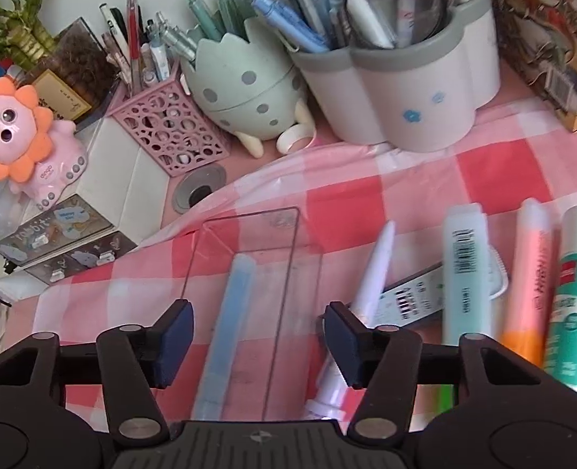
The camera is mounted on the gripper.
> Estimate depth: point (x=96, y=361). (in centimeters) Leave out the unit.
8.5
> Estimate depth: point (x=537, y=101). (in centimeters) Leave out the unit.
24.9
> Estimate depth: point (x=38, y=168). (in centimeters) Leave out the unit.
25.2
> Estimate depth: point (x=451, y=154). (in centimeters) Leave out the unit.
25.9
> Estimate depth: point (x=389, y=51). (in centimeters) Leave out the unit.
20.4
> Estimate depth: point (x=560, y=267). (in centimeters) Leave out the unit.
17.1
